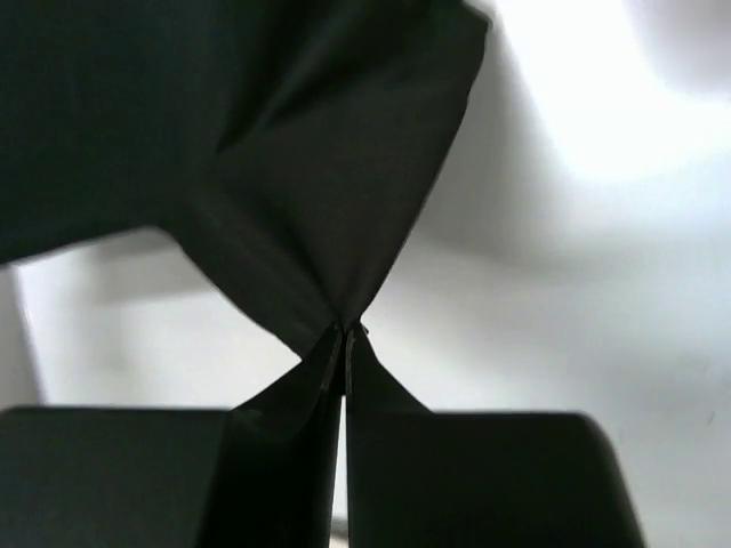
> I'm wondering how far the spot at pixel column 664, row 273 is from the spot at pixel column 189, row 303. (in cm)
42.1cm
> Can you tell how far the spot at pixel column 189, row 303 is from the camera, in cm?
47.2cm
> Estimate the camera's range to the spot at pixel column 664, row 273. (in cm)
26.2cm
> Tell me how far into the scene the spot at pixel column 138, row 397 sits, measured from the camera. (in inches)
21.7in
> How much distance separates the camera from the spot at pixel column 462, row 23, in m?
0.274m
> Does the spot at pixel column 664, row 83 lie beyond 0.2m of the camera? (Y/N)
Y
